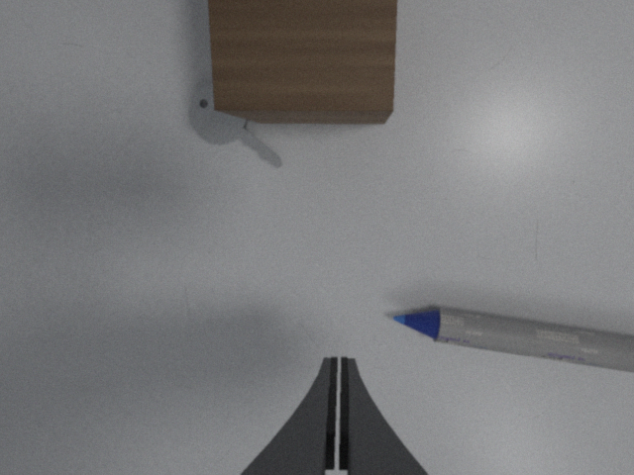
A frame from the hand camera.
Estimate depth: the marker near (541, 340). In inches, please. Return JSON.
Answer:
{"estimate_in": 6.8}
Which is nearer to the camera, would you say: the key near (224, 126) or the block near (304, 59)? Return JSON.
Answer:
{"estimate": "block"}
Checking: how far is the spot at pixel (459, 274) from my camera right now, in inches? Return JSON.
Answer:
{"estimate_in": 7.4}
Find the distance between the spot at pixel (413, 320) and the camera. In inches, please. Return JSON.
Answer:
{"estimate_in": 7.2}
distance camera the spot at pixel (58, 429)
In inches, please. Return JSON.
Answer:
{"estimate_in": 9.3}
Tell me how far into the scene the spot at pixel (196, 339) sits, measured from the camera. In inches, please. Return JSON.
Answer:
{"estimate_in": 8.4}
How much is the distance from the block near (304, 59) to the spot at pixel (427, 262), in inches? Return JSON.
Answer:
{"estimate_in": 4.4}
